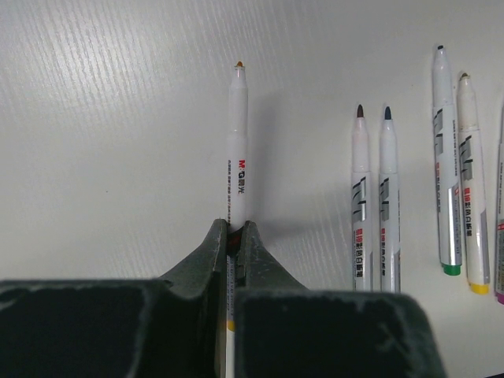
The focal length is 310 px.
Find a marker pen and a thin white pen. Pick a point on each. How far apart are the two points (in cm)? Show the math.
Marker pen: at (471, 153), depth ≈ 16.9 cm
Thin white pen: at (361, 173), depth ≈ 16.9 cm
Offset in the image plane ≈ 6.3 cm
Depth offset = 16.9 - 16.9 = 0.0 cm
Straight-line distance = √(offset in the image plane² + depth offset²) = √(6.3² + 0.0²) = 6.3 cm
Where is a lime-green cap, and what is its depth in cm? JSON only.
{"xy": [450, 269], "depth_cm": 18.2}
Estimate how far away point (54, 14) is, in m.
0.150
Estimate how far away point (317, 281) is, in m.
0.184
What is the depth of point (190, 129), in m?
0.164
